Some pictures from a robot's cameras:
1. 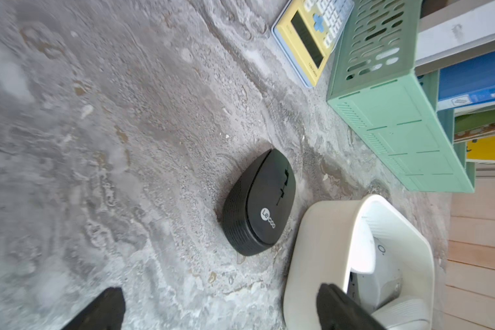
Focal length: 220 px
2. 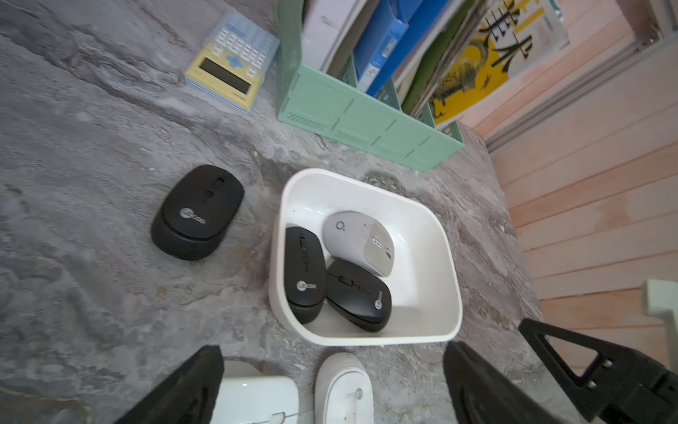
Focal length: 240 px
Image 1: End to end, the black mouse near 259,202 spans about 9.3 cm.
